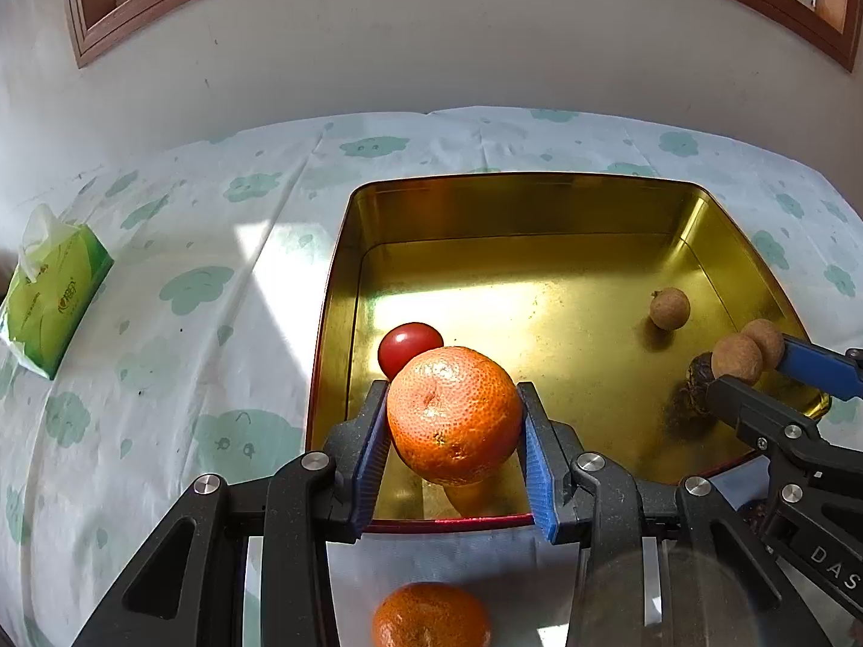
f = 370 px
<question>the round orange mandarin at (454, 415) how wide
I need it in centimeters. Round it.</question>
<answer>4 centimeters</answer>
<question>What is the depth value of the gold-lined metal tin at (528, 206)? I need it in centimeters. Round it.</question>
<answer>23 centimeters</answer>
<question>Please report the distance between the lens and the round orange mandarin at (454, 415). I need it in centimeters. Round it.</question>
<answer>9 centimeters</answer>
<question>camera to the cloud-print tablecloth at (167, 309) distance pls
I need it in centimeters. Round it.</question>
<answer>21 centimeters</answer>
